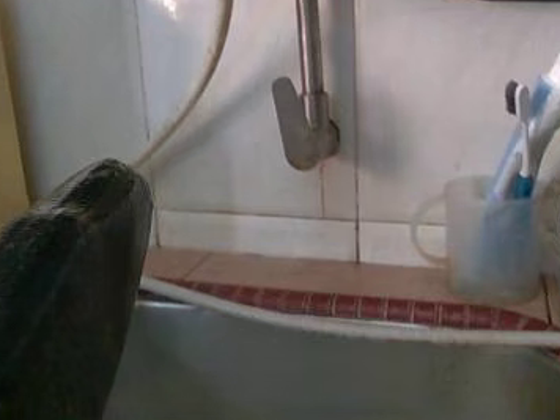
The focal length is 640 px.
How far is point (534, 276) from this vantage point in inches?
17.52

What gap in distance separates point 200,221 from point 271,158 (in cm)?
9.4

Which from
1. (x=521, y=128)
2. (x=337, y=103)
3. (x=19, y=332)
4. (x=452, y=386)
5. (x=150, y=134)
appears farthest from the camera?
(x=150, y=134)

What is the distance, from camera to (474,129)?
1.590ft

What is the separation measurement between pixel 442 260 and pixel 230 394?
201 millimetres

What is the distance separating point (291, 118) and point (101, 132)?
0.224 meters

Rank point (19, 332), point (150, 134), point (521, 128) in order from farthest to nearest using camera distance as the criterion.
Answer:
point (150, 134) > point (521, 128) > point (19, 332)

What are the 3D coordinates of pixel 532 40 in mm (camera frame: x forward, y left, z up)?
(452, -188, 127)

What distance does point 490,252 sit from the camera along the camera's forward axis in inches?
17.41

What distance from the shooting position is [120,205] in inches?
3.44

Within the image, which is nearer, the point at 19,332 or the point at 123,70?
the point at 19,332

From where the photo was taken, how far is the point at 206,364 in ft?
1.667

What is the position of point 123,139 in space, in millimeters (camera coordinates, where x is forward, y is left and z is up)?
(586, 144, 67)

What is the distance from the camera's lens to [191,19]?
0.532 m

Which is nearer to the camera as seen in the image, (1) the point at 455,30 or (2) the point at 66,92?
(1) the point at 455,30

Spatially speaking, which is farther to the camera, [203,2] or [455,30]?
[203,2]

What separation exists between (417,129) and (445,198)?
0.067m

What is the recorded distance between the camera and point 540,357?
1.326 ft

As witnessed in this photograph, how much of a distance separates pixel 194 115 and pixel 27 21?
18.6 cm

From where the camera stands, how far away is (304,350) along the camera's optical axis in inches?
18.74

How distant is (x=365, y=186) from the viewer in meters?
0.527

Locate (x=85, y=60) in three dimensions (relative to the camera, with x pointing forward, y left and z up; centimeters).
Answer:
(57.5, 17.8, 13.8)

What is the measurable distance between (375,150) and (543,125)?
6.06 inches
